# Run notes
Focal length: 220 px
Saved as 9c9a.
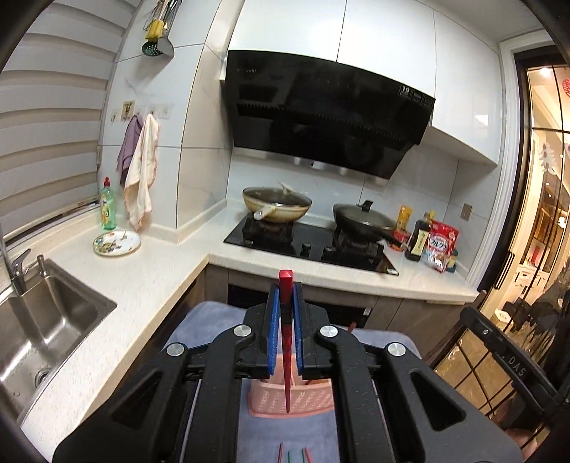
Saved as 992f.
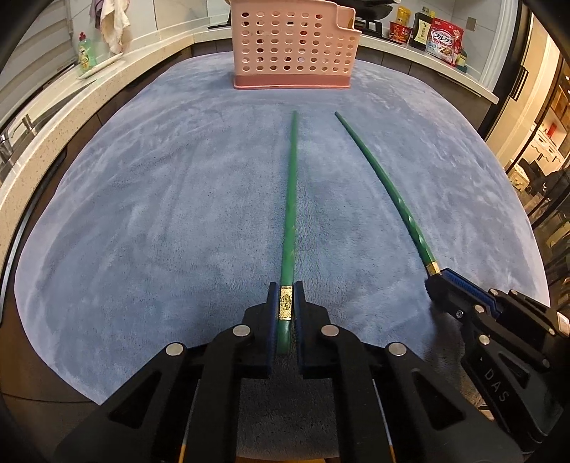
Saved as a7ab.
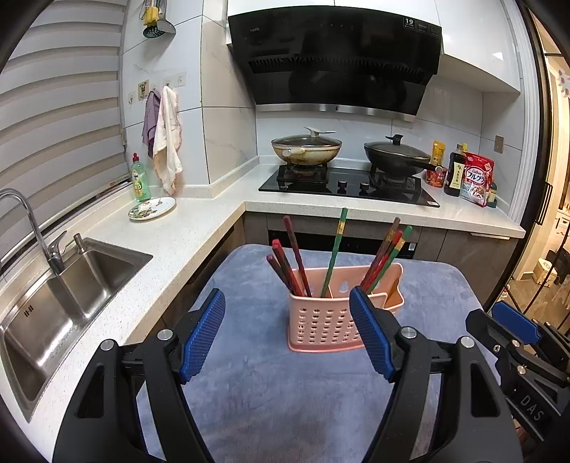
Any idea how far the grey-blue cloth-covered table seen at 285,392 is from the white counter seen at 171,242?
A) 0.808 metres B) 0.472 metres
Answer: B
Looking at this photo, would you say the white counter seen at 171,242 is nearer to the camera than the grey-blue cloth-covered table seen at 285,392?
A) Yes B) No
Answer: B
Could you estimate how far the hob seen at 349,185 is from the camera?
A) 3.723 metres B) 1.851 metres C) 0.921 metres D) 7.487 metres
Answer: C
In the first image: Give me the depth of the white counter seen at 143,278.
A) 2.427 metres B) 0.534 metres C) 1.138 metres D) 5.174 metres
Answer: B
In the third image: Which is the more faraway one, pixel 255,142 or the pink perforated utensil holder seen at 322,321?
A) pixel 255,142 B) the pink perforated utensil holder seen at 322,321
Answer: A
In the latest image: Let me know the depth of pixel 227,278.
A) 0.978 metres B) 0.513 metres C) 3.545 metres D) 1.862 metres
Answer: B
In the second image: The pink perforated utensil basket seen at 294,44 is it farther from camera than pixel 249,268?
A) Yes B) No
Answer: A
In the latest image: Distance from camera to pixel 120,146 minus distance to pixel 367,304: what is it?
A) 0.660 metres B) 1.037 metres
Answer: A
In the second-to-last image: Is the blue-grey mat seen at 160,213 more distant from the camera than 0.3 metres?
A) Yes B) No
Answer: B
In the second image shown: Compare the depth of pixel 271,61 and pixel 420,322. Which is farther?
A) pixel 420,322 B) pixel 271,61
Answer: B
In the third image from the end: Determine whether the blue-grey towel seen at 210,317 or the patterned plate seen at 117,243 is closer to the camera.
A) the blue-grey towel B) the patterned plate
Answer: A
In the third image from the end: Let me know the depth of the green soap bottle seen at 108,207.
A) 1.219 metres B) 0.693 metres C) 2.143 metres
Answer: B
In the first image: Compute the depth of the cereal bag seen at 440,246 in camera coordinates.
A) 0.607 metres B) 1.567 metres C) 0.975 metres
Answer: C
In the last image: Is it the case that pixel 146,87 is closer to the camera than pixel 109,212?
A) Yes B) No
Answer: A
